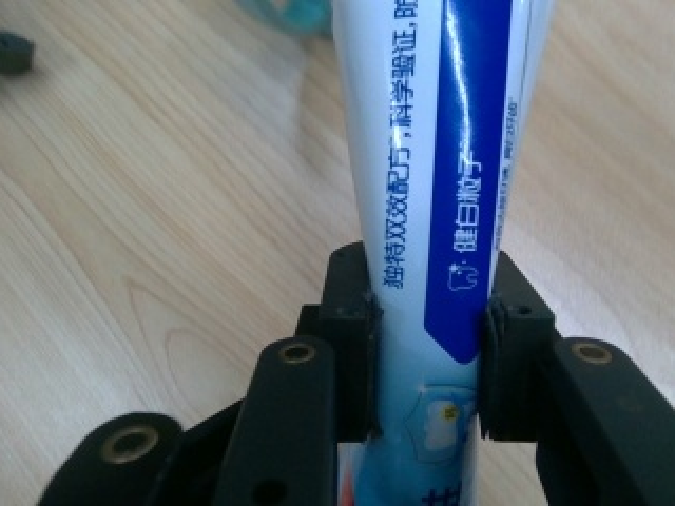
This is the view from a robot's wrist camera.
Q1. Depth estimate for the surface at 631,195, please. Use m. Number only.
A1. 0.182

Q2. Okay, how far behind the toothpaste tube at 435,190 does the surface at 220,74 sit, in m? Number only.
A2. 0.153

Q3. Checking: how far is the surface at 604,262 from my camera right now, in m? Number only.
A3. 0.177

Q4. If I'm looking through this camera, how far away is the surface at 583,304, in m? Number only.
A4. 0.175

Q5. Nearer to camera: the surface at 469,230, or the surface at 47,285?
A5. surface at 469,230

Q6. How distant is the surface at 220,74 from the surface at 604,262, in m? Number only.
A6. 0.193

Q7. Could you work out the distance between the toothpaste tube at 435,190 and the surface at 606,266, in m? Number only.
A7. 0.142

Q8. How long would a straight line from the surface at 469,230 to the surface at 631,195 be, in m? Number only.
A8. 0.151

